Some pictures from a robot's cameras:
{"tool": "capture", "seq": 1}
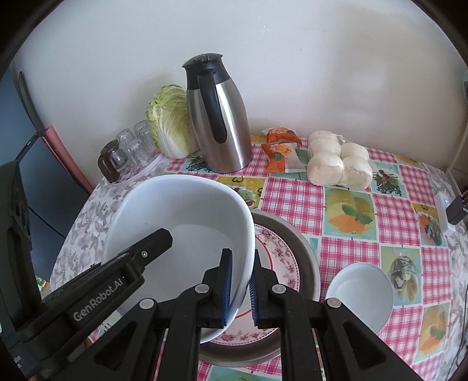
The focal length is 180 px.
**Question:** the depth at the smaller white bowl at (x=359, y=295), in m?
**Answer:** 0.199 m

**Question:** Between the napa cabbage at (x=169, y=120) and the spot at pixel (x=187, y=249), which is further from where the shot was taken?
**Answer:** the napa cabbage at (x=169, y=120)

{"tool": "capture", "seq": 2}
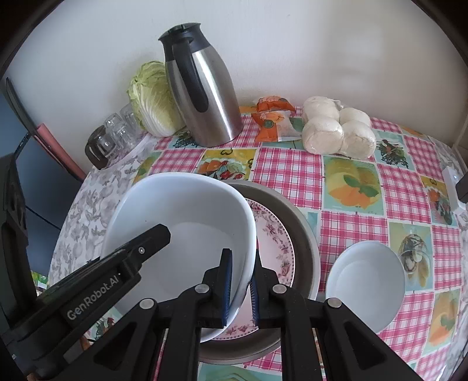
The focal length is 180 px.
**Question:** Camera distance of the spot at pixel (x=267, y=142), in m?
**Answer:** 0.355 m

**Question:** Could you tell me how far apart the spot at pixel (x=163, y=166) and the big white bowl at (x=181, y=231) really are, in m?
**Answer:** 0.279 m

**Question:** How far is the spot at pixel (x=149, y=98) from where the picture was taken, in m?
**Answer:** 0.314 m

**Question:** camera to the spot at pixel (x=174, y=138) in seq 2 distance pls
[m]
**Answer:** 0.442 m

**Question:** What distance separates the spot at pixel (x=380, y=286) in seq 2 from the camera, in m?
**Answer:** 0.160 m

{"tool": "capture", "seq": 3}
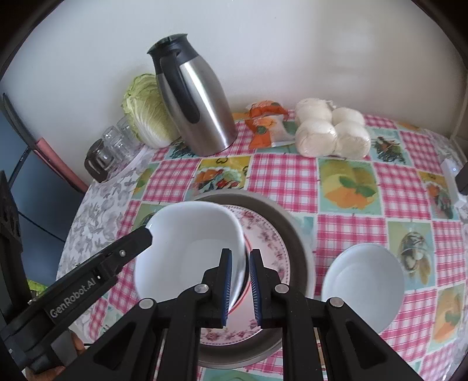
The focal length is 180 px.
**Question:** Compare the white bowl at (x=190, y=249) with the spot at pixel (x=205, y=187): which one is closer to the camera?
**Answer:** the white bowl at (x=190, y=249)

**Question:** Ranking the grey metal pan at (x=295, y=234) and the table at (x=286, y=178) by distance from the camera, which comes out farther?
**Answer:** the table

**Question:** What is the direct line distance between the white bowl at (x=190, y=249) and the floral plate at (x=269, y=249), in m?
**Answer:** 0.100 m

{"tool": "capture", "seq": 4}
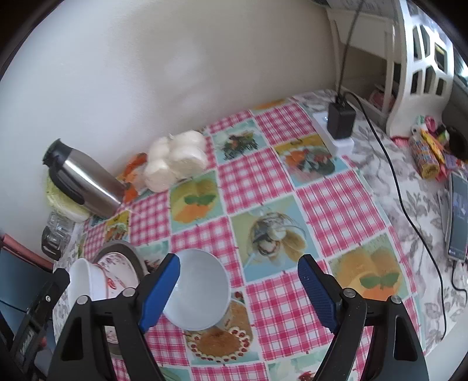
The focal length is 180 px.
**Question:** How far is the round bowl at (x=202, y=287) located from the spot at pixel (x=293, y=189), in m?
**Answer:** 0.217 m

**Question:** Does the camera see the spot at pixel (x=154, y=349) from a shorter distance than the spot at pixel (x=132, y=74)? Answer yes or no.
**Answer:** yes

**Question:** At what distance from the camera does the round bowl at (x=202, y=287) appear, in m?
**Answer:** 0.242 m

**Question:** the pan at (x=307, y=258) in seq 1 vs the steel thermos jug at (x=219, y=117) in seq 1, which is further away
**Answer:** the steel thermos jug

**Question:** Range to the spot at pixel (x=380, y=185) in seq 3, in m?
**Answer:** 0.247 m

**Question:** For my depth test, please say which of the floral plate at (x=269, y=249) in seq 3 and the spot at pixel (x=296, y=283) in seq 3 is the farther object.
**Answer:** the floral plate at (x=269, y=249) in seq 3

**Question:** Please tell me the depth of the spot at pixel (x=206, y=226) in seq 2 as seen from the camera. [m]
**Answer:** 0.158 m

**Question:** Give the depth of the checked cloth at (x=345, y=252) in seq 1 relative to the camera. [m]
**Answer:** 0.268 m

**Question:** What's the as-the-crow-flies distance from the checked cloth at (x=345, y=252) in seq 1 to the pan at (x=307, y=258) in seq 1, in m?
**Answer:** 0.105 m

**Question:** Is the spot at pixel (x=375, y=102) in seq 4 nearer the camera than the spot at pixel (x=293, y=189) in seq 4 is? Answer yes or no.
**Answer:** no

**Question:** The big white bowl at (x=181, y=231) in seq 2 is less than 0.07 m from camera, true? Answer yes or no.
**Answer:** no

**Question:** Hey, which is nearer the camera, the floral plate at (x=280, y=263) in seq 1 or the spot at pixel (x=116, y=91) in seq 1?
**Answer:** the floral plate at (x=280, y=263) in seq 1

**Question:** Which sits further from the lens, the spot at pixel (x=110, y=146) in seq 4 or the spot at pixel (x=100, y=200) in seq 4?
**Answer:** the spot at pixel (x=110, y=146) in seq 4

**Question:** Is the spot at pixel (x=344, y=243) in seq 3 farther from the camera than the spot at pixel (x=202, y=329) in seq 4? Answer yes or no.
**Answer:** yes

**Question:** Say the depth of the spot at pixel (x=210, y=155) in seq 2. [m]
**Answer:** 0.373 m

